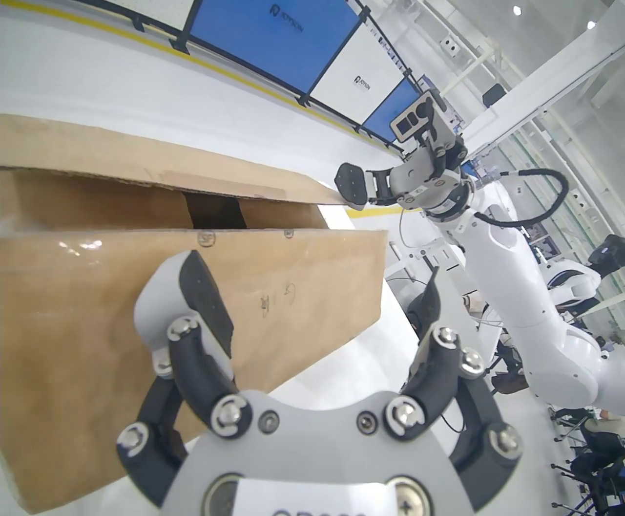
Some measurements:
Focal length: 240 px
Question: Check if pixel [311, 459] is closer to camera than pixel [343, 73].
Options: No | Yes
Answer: Yes

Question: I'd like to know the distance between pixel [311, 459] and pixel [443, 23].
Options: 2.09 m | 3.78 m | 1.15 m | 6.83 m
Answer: 6.83 m

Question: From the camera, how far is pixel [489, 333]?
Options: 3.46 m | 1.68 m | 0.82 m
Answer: 1.68 m

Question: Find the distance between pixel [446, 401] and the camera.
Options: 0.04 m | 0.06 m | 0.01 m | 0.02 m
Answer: 0.06 m

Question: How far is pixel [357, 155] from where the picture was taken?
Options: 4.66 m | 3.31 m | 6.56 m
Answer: 3.31 m

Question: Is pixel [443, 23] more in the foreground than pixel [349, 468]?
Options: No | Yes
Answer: No

